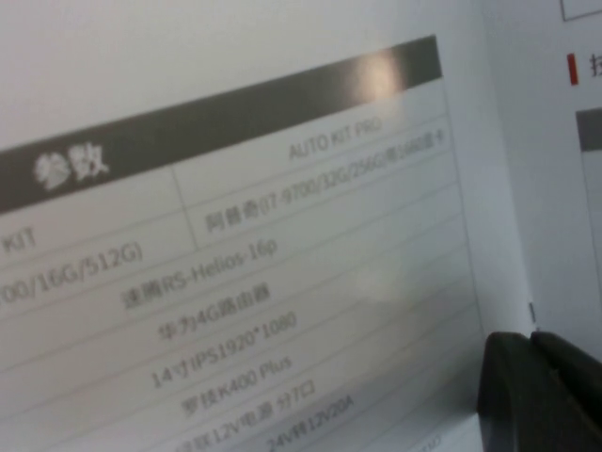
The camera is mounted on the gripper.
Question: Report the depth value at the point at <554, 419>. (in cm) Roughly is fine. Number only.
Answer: 8

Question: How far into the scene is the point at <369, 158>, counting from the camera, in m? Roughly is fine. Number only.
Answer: 0.10

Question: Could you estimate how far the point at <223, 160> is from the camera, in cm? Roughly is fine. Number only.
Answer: 9

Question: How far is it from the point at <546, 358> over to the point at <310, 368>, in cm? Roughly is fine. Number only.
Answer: 4

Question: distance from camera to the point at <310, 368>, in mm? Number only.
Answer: 98

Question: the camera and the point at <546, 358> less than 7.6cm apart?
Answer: nope

